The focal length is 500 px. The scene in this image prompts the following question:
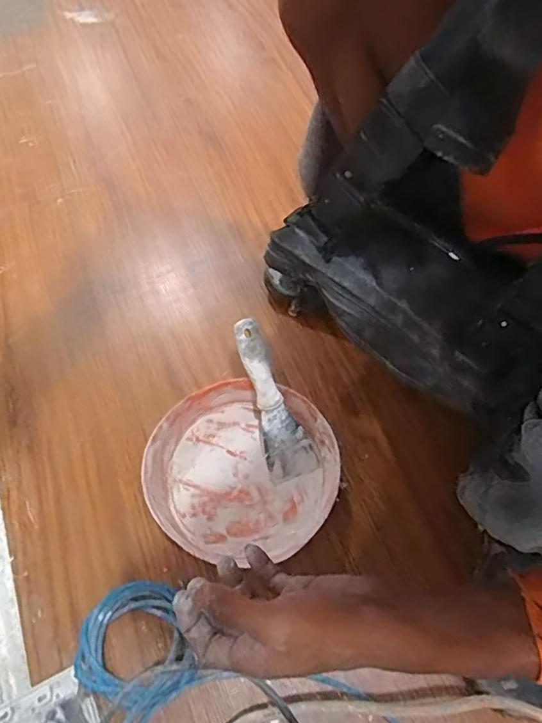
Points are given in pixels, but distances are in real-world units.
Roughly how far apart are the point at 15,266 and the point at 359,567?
62.0cm

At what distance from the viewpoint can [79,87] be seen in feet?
3.118

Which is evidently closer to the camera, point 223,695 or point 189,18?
point 223,695

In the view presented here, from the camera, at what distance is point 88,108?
92.1cm

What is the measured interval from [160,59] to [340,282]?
0.883m

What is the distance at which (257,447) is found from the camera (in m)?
0.609

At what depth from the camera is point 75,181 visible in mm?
827

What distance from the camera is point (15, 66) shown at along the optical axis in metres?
0.966

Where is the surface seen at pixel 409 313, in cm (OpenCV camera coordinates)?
(9.5, -3.3, 34.3)

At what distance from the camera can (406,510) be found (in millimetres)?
588

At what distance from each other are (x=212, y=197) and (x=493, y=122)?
629mm

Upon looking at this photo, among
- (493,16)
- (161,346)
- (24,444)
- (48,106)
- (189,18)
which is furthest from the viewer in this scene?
(189,18)

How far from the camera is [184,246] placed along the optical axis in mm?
761

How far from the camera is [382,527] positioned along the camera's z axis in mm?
573

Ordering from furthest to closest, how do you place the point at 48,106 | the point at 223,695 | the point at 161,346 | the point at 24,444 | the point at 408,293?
the point at 48,106 > the point at 161,346 > the point at 24,444 > the point at 223,695 > the point at 408,293

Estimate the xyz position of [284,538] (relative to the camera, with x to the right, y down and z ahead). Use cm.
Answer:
(1.5, 19.8, 56.0)

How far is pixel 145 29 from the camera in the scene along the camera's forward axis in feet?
3.436

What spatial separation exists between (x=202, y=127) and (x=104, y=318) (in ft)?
1.376

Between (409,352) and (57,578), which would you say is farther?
(57,578)

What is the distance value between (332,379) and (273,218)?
28.4 cm

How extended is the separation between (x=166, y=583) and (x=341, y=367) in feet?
1.096

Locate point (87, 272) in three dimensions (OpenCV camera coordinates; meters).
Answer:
(-0.270, -0.130, 0.736)

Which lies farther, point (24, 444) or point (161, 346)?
point (161, 346)
